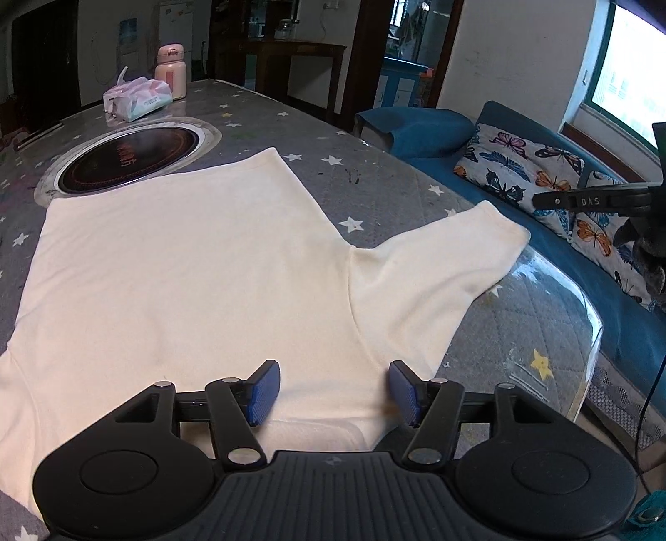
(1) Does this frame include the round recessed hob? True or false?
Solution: True
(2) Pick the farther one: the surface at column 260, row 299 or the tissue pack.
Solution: The tissue pack
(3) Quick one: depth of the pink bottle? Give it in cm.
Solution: 51.1 centimetres
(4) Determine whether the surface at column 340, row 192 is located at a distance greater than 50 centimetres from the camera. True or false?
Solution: False
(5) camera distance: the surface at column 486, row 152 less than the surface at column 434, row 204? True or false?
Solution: False
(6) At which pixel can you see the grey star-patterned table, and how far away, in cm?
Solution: column 396, row 187, 35.3 centimetres
